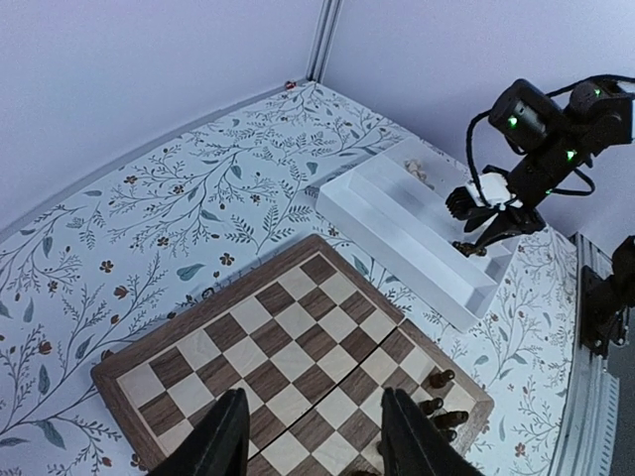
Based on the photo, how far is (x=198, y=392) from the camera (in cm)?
25.4

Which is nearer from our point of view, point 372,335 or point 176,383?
point 176,383

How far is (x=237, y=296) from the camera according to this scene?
0.324 m

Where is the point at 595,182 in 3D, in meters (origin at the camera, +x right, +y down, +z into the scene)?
(0.586, -0.105, 0.532)

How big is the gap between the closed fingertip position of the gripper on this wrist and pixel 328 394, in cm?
20.6

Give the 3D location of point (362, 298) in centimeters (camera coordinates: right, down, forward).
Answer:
(5.1, 7.0, 35.2)

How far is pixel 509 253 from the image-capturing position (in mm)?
459

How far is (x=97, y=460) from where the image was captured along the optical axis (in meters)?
0.206

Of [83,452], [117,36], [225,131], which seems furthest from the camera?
[225,131]

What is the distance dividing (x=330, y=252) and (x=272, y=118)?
32.4cm

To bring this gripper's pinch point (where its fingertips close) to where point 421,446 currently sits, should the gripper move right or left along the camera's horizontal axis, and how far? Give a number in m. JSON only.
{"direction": "right", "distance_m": 0.023}

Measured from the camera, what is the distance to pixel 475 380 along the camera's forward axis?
1.112ft

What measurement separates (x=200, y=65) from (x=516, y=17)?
57.6cm

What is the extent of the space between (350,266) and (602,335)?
462 millimetres

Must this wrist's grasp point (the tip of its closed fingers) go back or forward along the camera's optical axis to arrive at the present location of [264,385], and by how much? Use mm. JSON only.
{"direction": "forward", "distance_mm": 177}

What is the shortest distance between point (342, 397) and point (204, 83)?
1.722 ft

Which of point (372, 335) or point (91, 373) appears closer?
point (91, 373)

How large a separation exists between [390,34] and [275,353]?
0.665 metres

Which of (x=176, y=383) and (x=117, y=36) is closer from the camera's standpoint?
(x=176, y=383)

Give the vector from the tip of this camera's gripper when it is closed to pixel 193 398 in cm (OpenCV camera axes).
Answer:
(-10.1, 8.7, 15.5)

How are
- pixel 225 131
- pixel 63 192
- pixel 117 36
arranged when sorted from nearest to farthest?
pixel 117 36, pixel 63 192, pixel 225 131

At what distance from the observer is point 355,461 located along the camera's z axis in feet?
0.791

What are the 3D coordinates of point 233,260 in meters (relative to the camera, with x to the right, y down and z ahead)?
(-0.092, 0.031, 0.378)

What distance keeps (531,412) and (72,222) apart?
621 mm

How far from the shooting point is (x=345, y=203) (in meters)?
0.477

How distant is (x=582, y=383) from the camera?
0.355 metres

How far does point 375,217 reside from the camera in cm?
47.2
